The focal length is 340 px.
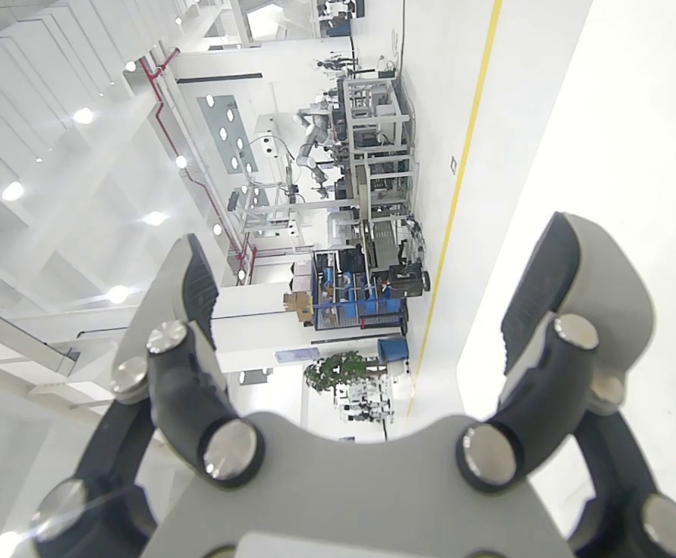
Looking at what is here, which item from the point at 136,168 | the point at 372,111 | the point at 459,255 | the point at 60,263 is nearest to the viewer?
the point at 459,255

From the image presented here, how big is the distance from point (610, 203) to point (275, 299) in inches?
272.89

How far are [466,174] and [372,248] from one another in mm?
2568

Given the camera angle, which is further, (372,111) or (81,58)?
(81,58)

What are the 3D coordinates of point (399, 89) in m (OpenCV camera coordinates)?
(0.863, -2.647, 4.248)

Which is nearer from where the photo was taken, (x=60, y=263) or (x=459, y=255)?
(x=459, y=255)

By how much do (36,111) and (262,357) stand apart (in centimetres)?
512.2

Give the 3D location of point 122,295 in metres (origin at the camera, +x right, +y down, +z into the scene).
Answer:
(-4.003, 0.203, 6.856)

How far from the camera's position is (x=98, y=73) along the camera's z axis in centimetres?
522.6

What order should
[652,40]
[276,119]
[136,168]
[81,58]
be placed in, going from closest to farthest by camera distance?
[652,40] < [81,58] < [136,168] < [276,119]

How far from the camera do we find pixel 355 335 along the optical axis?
6660mm

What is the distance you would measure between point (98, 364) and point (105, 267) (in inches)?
71.19

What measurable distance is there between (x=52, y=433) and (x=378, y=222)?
586.7cm

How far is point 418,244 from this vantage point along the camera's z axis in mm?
4317

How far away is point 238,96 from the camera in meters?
8.026

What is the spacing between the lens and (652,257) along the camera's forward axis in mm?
246

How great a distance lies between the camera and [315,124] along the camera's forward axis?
13.037 feet

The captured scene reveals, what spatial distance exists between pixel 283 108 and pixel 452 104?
694.8cm

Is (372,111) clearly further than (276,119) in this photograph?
No

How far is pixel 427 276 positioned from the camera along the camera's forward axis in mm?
4159

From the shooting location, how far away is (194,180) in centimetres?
819.1

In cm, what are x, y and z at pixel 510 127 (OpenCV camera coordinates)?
(93.5, -81.6, 163.4)

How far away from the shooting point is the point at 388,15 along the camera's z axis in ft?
13.898
